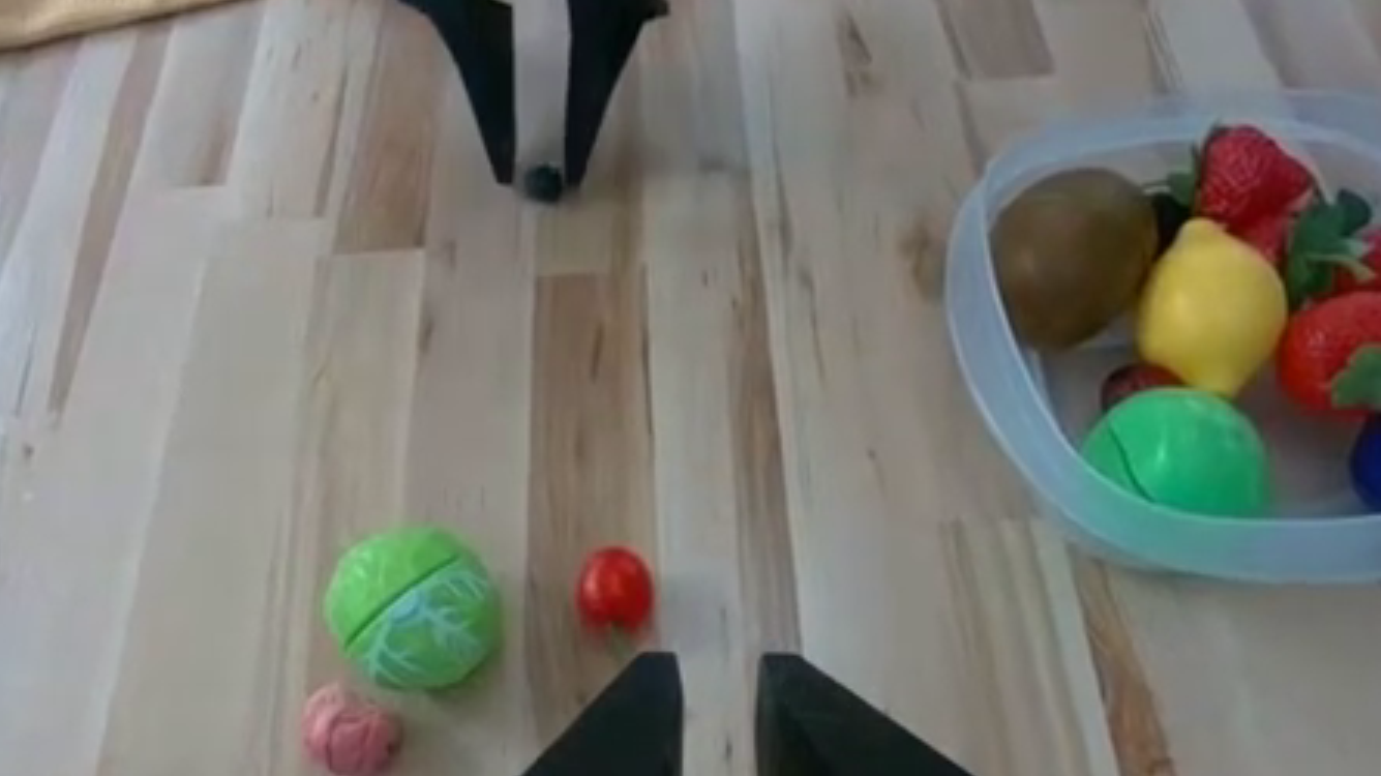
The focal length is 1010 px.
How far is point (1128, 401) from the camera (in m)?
0.293
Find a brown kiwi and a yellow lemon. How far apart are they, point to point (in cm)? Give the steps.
Brown kiwi: pixel (1072, 240), depth ≈ 31.4 cm
Yellow lemon: pixel (1211, 293), depth ≈ 30.5 cm
Gap in the image plane ≈ 4.3 cm
Depth gap = 31.4 − 30.5 = 0.9 cm
Distance = √(gap in the image plane² + depth gap²) = √(4.3² + 0.9²) = 4.4 cm
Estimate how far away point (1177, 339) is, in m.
0.311
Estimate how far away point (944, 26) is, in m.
0.427
